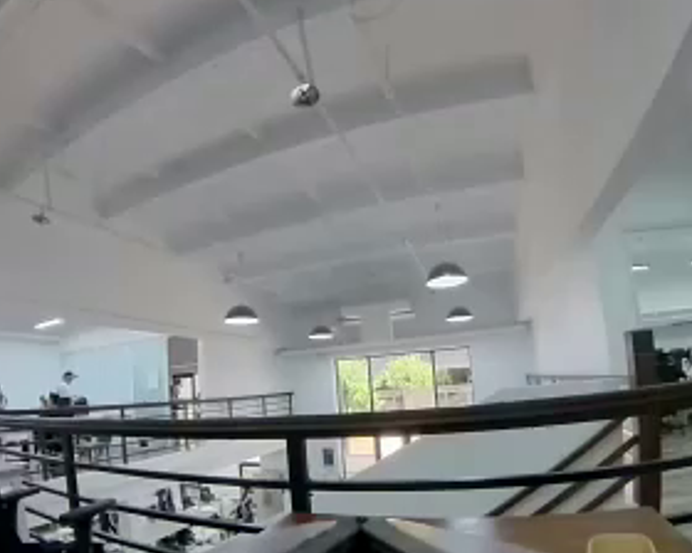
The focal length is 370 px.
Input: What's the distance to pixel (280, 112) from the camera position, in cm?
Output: 402cm
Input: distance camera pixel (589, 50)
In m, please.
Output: 1.96m
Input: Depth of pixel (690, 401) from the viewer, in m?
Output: 0.83m
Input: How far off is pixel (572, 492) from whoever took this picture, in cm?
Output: 207cm
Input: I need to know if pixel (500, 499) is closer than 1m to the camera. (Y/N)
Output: N
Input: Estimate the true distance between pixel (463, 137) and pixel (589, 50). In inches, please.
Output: 100in
